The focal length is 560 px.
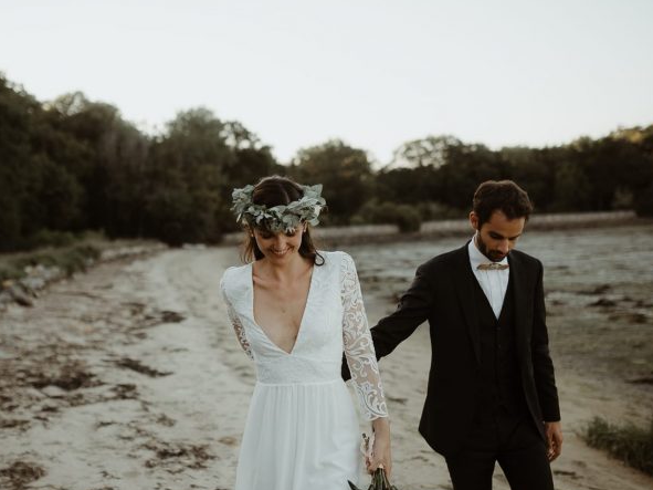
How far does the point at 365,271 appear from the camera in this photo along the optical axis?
2470 centimetres

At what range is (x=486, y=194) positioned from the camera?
8.83ft

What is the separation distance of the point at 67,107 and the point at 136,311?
133 feet

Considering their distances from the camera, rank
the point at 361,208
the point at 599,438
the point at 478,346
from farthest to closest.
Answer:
the point at 361,208, the point at 599,438, the point at 478,346

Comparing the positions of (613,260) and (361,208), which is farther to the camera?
(361,208)

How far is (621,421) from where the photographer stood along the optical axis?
636 centimetres

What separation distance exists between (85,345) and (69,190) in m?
27.0

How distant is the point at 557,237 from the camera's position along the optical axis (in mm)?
44780

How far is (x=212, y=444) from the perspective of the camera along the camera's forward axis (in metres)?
4.95

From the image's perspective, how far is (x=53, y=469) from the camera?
4257mm

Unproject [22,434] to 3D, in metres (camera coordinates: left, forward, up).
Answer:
(2.77, 4.90, -1.73)

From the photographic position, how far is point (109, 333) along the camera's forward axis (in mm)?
9376

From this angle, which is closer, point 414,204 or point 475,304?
point 475,304

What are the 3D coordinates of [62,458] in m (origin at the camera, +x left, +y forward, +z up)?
(2.19, 4.47, -1.77)

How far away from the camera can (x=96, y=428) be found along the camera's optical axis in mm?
5130

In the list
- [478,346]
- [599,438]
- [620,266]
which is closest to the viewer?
[478,346]

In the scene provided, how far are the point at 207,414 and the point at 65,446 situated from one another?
1440 mm

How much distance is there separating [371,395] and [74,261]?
1856 centimetres

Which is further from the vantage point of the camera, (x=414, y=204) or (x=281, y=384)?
(x=414, y=204)

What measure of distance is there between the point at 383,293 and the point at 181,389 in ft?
38.9

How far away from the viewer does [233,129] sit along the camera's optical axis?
6368 centimetres

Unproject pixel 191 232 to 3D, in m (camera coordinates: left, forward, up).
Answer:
(10.33, 42.20, 0.93)

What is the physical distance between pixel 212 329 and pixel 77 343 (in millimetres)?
2434
